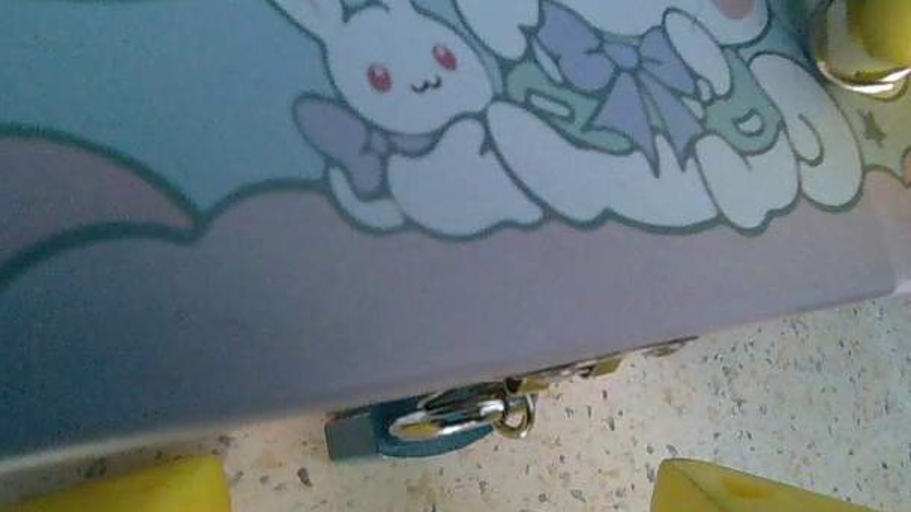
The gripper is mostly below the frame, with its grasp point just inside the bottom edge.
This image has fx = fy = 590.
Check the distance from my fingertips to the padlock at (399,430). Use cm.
1.5 cm
